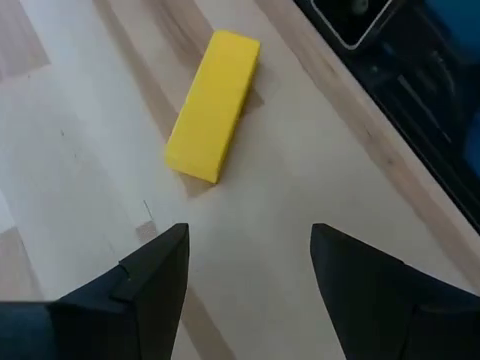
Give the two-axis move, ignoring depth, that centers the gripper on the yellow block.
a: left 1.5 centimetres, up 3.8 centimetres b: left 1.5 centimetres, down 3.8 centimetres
a
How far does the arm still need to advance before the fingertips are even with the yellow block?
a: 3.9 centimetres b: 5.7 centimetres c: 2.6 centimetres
b
